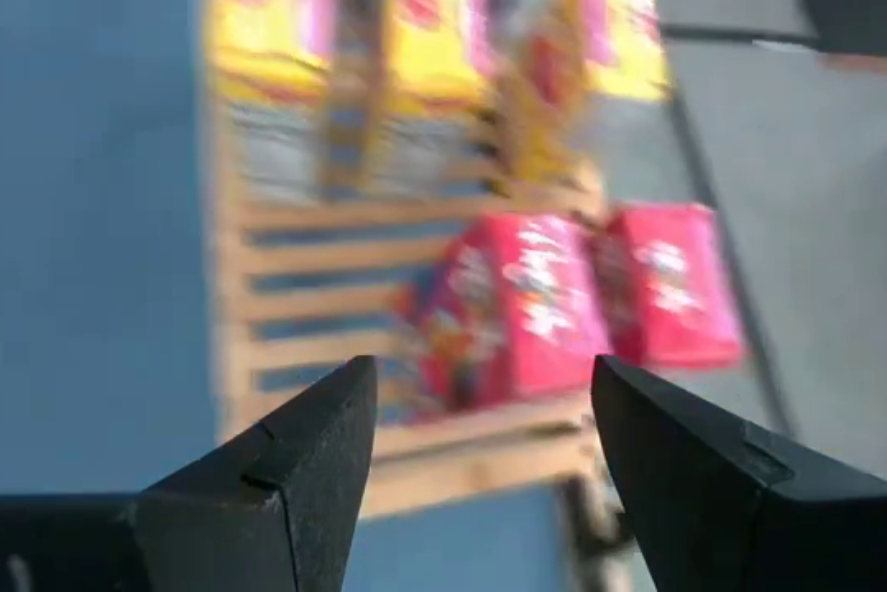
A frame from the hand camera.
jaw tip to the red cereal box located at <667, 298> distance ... 13 centimetres
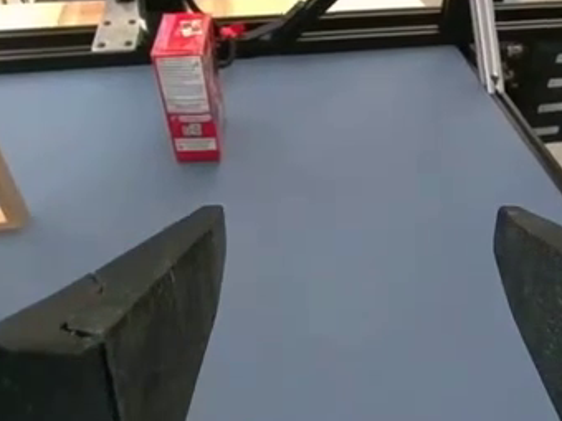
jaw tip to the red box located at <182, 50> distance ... 35 centimetres
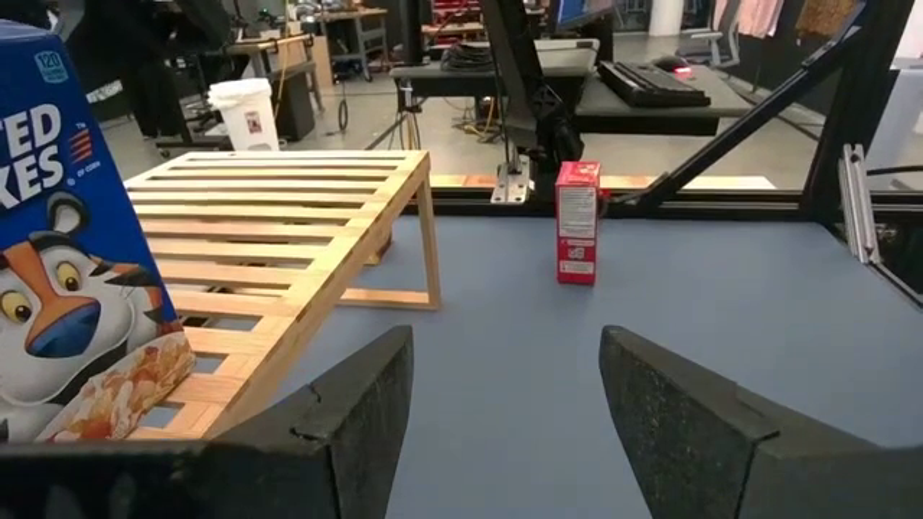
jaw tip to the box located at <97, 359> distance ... 13 centimetres
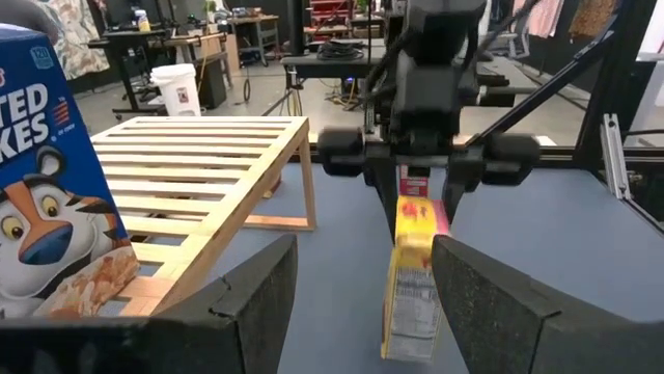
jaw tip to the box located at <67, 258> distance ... 13 centimetres
